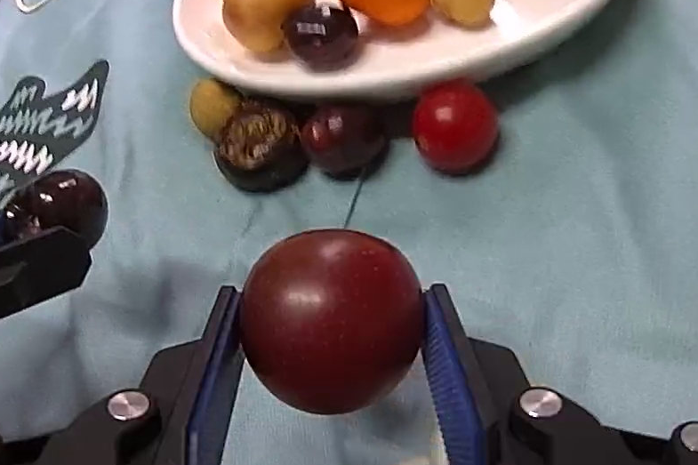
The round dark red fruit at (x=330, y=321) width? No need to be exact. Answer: 38 mm
